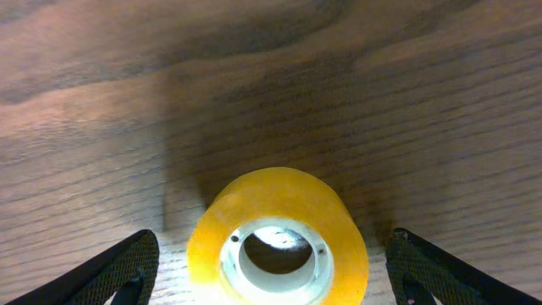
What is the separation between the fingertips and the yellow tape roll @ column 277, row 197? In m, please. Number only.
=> 0.026
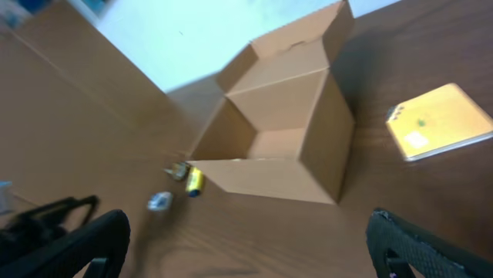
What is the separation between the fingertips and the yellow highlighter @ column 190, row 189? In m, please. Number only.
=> 0.373
